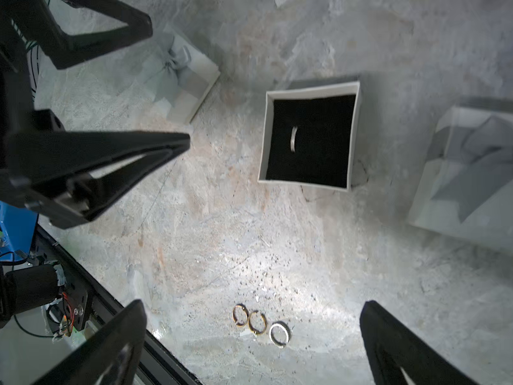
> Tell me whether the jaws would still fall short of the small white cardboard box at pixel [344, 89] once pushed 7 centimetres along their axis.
Yes.
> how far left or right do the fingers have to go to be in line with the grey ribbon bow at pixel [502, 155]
Right: 14.2 centimetres.
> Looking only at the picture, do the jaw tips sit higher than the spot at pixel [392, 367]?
Yes.
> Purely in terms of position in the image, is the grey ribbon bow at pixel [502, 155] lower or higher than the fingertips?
Higher.
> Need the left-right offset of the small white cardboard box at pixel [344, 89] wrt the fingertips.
Right: 7.4 centimetres.
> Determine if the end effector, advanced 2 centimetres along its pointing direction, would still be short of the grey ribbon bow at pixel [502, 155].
Yes.
